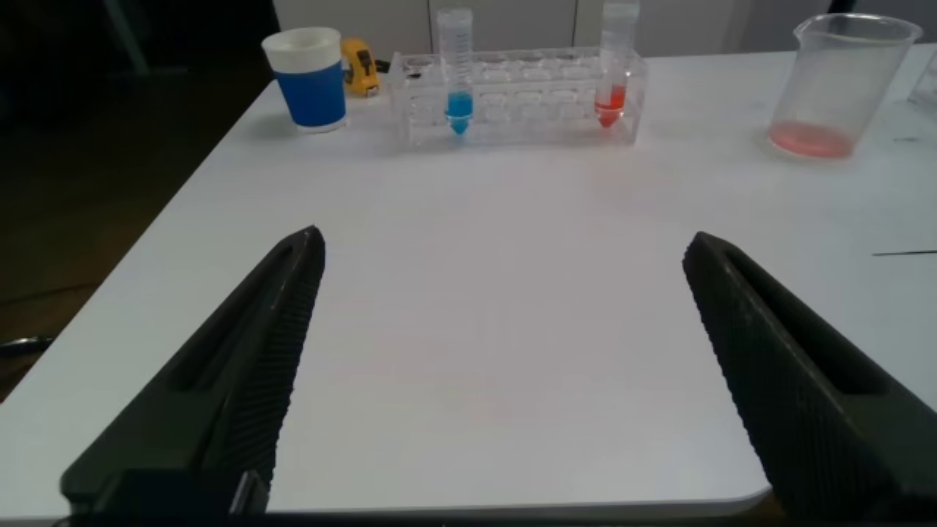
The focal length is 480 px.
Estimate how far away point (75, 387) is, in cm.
27.8
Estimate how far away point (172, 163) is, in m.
2.035
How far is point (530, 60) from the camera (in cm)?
47.4
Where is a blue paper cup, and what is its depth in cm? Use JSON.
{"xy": [303, 50], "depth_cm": 45.1}
